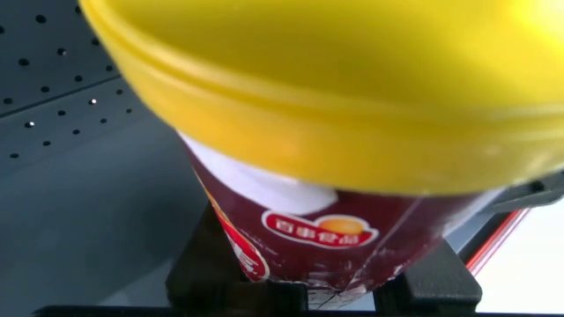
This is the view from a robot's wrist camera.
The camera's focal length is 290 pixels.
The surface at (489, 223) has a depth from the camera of 26.3 centimetres.
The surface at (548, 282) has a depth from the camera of 26.1 centimetres.
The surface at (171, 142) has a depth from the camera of 27.2 centimetres.
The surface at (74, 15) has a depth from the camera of 19.9 centimetres.
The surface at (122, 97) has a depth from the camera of 25.8 centimetres.
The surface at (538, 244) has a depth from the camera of 27.6 centimetres.
